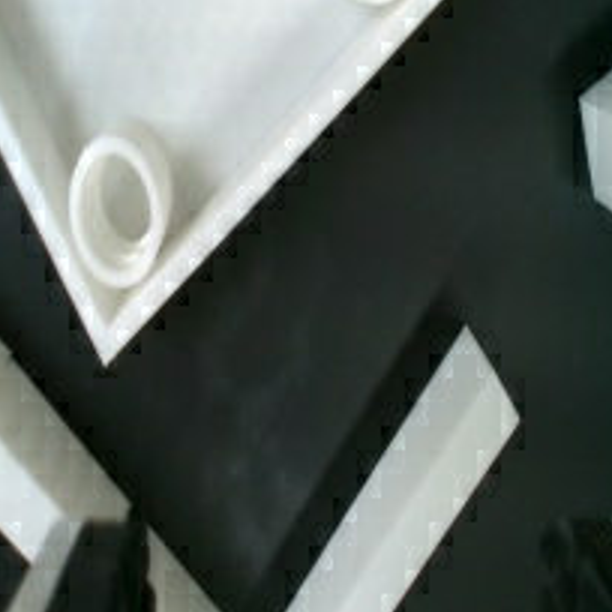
Depth estimate for the surface at (370, 352), please. (Unit: m) A rough figure will do.
Answer: 0.23 m.
Give me the depth of the long white strip near (439, 451). (Unit: m) A rough figure will do.
Answer: 0.21 m.
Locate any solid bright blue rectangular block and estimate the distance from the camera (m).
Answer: I can't find the solid bright blue rectangular block in this picture.
